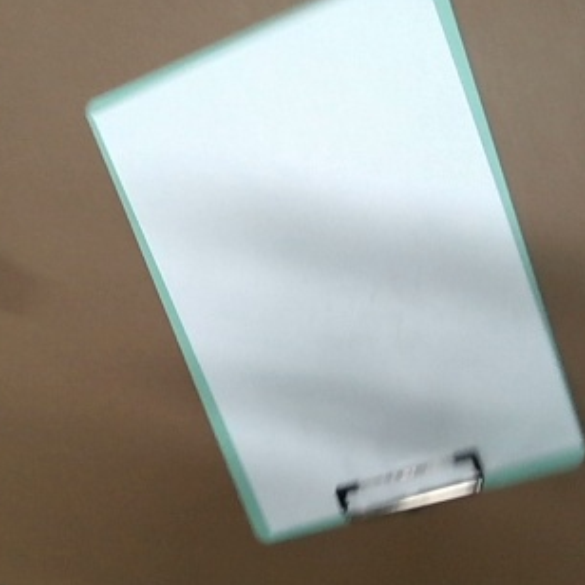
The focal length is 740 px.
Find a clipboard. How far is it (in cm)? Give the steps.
Position in the image: (306, 175)
Opposite edges: (256, 26), (446, 499)
Apparent span = sqrt((446 - 256)^2 + (499 - 26)^2) = 510 px
True span: about 31.0 cm
Distance from the camera = focal length * true span / apparent span = 740 * 31.0 / 510 = 45.0 cm
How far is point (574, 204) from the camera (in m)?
0.417
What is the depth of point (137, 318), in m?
0.483
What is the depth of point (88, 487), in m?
0.523
